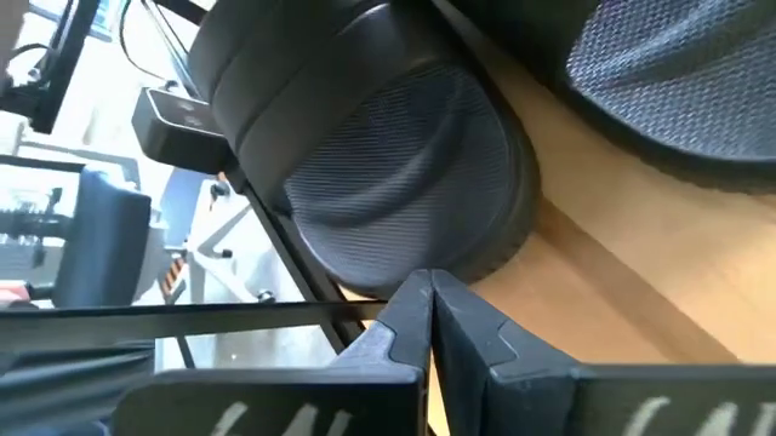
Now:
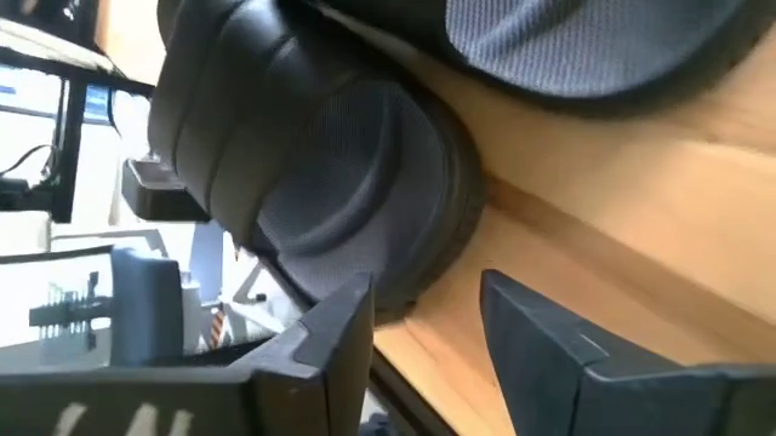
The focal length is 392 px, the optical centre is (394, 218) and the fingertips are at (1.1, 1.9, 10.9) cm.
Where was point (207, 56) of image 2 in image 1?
[277, 0]
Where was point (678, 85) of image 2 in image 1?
out of view
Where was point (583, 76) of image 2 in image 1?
[706, 135]
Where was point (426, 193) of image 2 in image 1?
[485, 198]
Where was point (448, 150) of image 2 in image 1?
[516, 162]
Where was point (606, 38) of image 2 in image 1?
[740, 103]
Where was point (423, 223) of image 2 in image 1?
[477, 229]
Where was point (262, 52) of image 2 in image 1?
[343, 9]
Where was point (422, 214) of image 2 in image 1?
[477, 219]
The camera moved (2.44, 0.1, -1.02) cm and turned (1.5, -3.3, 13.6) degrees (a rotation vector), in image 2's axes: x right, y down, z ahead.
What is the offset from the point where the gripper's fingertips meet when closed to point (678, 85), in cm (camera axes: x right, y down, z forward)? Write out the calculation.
In image 1: out of view, so can't triangulate
Depth ≈ 10.1 cm
Right of the camera = (x - centre x) × depth / focal length = (678 - 394) × 10.1 / 392 = 7.3 cm
Down from the camera = (y - centre y) × depth / focal length = (85 - 218) × 10.1 / 392 = -3.4 cm
From the fingertips = (right, down, depth) - fingertips = (7.3, -3.4, 10.1) - (1.1, 1.9, 10.9) = (6.2, -5.3, -0.8) cm
Between the fingers? no
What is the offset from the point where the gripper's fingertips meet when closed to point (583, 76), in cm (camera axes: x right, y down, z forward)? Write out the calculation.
In image 1: (706, 135)
Lens distortion: small
Corrected for the turn = (706, 135) rotated by (-1.5, 3.3, -13.6) degrees = (713, 66)
Shift in x = 713 - 583 = 130 px
Pixels from centre = 713 - 394 = 319 px
Depth = (focal length × move right - pixels from centre × move ahead) / shift = (392 × 2.44 - 319 × (-1.02)) / 130 = (956.48 - (-325.38)) / 130 = 1281.86 / 130 = 9.9 cm
Right of the camera = (x - centre x) × depth / focal length = (583 - 394) × 9.9 / 392 = 4.8 cm
Down from the camera = (y - centre y) × depth / focal length = (76 - 218) × 9.9 / 392 = -3.6 cm
From the fingertips = (right, down, depth) - fingertips = (4.8, -3.6, 9.9) - (1.1, 1.9, 10.9) = (3.7, -5.5, -1.0) cm
Between the fingers? no
